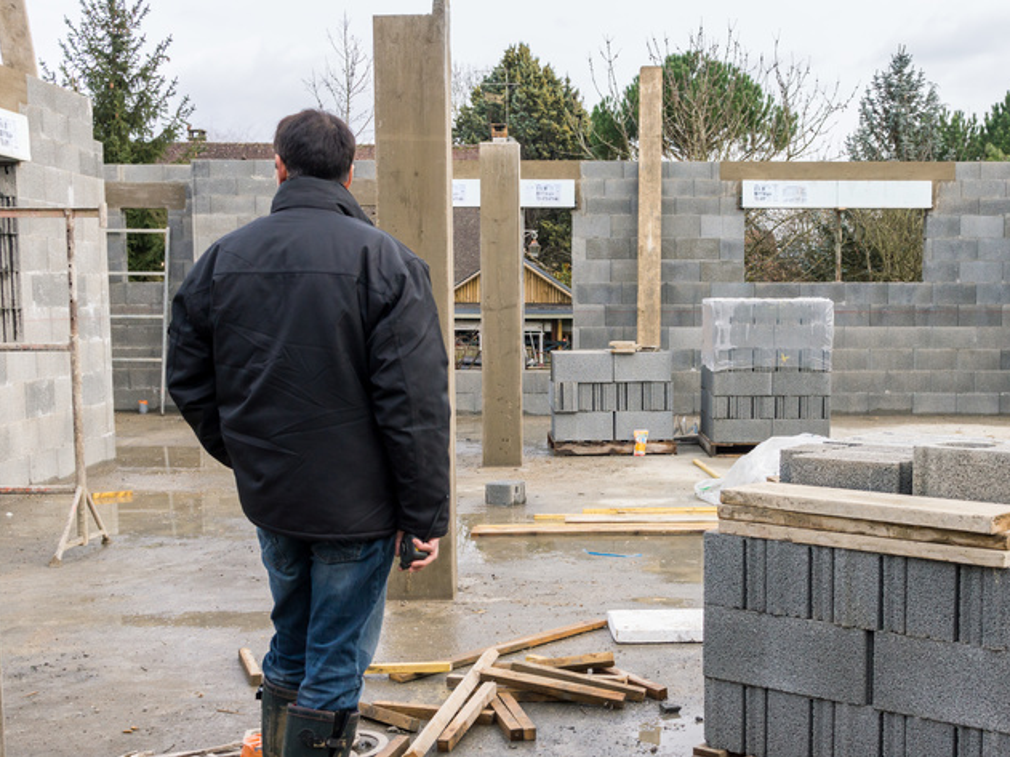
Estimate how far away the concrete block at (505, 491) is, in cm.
1022.7
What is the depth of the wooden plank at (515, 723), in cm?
493.4
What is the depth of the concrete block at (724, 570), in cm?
433.6
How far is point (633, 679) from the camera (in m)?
5.43
